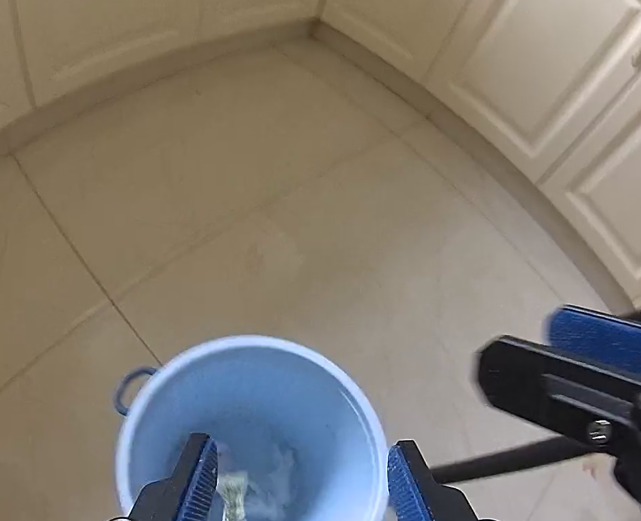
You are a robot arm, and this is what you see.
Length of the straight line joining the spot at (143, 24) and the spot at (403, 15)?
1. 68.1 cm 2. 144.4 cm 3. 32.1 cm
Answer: 1
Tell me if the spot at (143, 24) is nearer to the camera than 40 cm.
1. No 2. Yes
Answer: 1
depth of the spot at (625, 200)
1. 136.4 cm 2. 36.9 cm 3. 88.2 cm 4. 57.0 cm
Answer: 3
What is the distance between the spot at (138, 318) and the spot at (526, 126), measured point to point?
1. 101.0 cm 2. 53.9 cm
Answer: 1
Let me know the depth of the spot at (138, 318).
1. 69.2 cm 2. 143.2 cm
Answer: 1
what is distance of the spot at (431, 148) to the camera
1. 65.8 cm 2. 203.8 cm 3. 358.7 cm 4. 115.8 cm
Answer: 4
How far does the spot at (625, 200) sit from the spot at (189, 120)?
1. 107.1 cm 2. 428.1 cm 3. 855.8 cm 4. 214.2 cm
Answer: 1
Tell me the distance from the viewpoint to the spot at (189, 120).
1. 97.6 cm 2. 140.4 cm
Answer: 1
